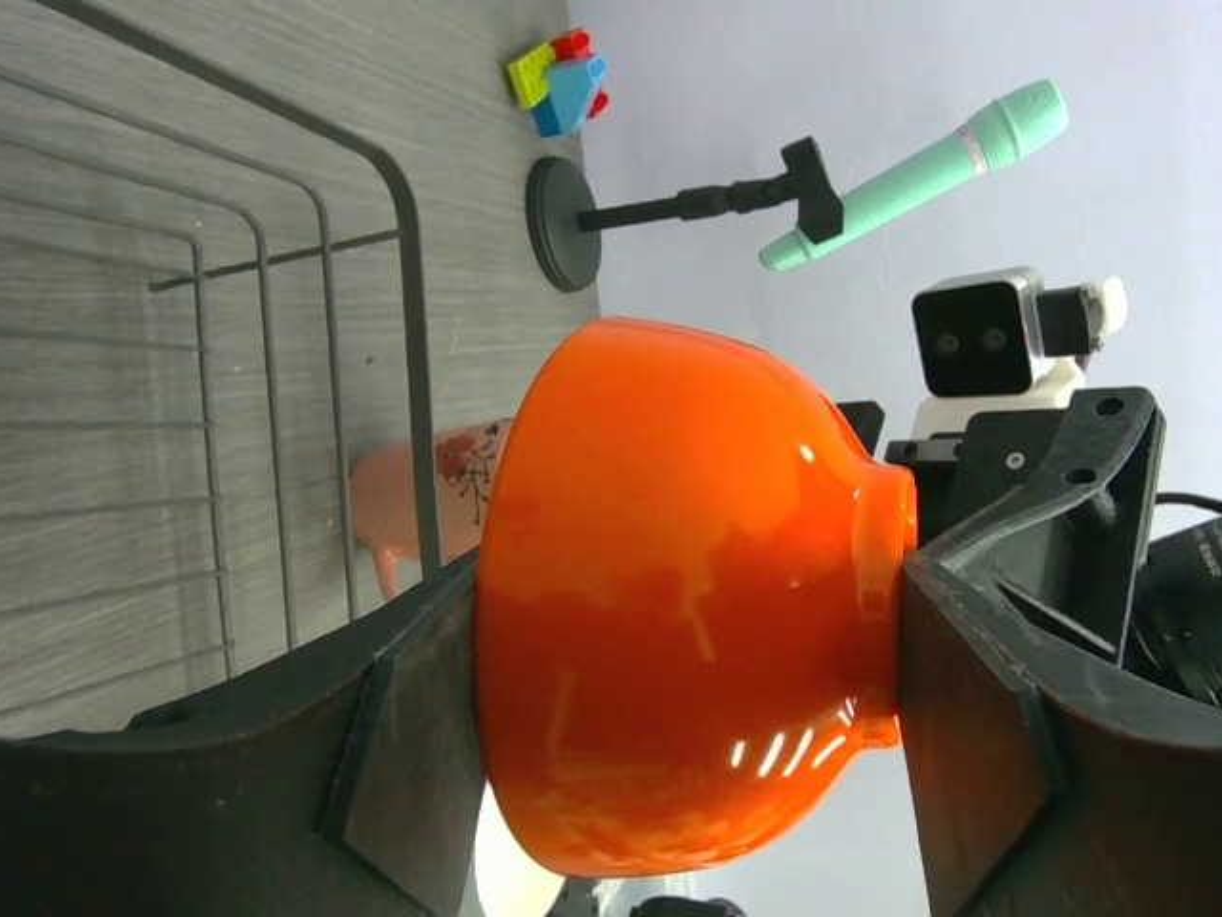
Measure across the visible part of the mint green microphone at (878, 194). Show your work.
True span ≈ 22.9 cm
Endpoints: (761, 253), (1062, 102)
Span in the image = √((1062 − 761)² + (253 − 102)²) = 337 px
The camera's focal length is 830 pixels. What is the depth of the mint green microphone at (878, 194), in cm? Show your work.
Distance = focal length × true span / span in the image = 830 × 22.9 / 337 = 56.4 cm
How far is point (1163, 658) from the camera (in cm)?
27.8
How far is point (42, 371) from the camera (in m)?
0.293
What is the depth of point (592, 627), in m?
0.121
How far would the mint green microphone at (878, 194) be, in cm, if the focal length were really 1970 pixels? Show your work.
Distance = focal length × true span / span in the image = 1970 × 22.9 / 337 = 133.9 cm
